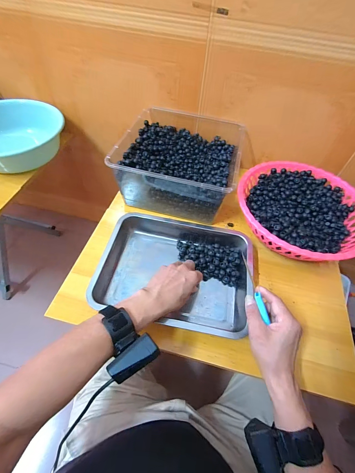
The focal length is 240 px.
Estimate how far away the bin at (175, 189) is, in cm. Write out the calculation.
Edges: (105, 157), (236, 185)
True size ~ 36.6 cm
Size in pixels = sqrt((236 - 105)**2 + (185 - 157)**2) = 134 px
Distance from the camera = focal length * true size / size in pixels = 240 * 36.6 / 134 = 65.6 cm
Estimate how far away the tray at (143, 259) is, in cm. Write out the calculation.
Edges: (99, 261), (252, 293)
True size ~ 34.4 cm
Size in pixels = sqrt((252 - 99)**2 + (293 - 261)**2) = 156 px
Distance from the camera = focal length * true size / size in pixels = 240 * 34.4 / 156 = 52.9 cm
